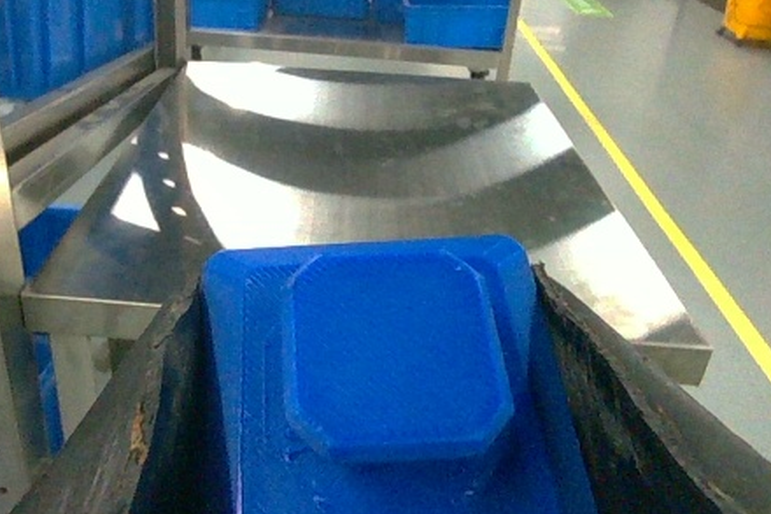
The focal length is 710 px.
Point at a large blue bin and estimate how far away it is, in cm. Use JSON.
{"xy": [388, 418], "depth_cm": 7.1}
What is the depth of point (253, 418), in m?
0.078
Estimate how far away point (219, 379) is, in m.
0.084
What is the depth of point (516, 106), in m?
1.026
